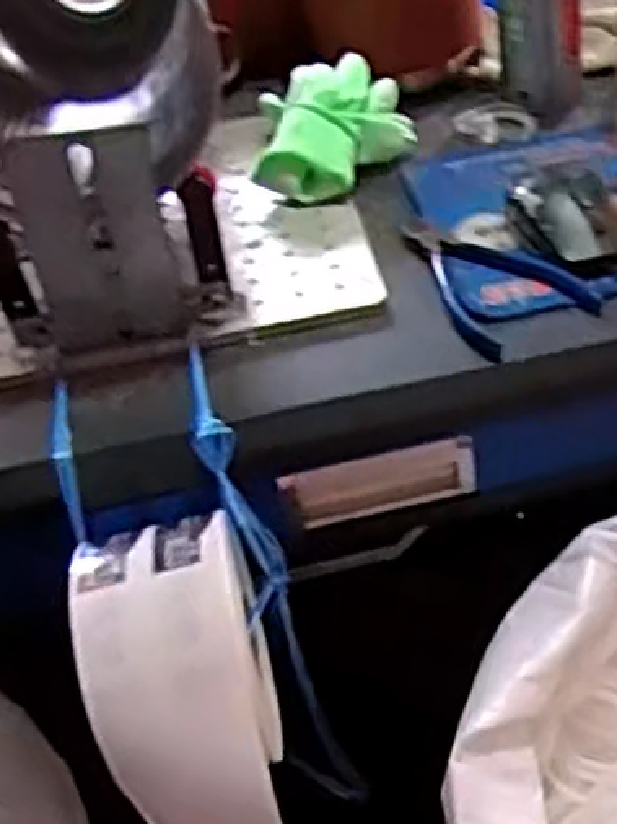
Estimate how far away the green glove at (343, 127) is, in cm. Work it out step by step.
Edges: (267, 143), (417, 142)
True size ≈ 10.5 cm
Apparent size = √((417 − 267)² + (143 − 142)²) = 150 px
Focal length ≈ 1080 px
Distance = focal length × true size / apparent size = 1080 × 10.5 / 150 = 75.6 cm
